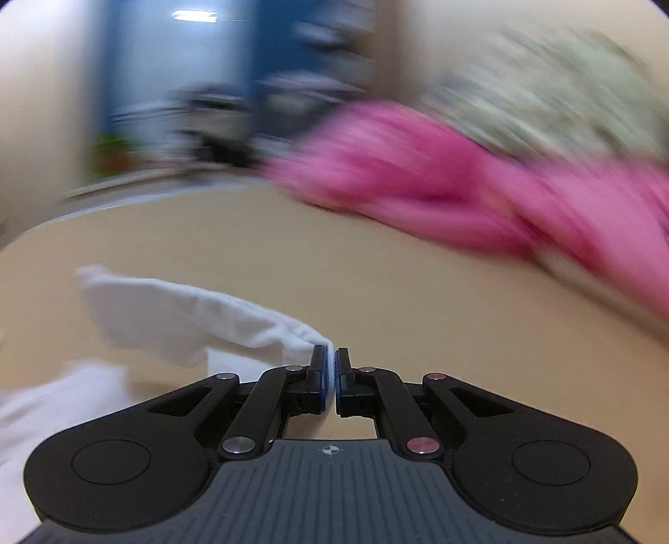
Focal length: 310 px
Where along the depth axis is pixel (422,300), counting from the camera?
roughly 44.3cm
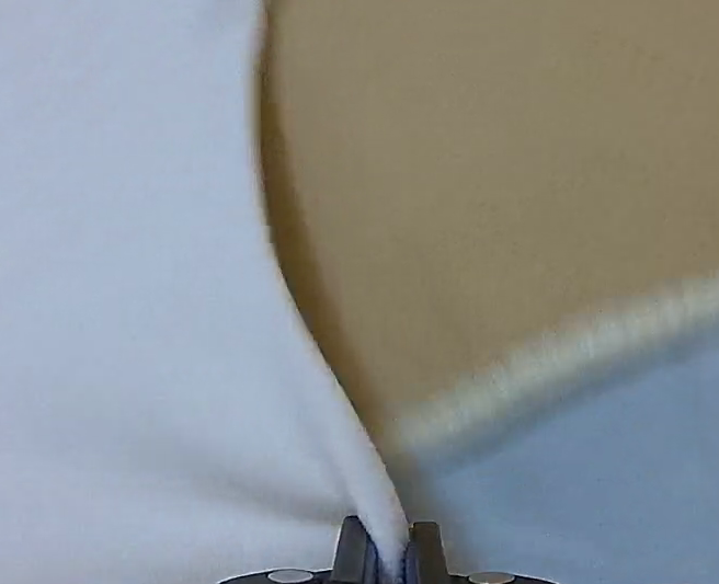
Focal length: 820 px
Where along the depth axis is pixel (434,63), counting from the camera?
roughly 25.7cm
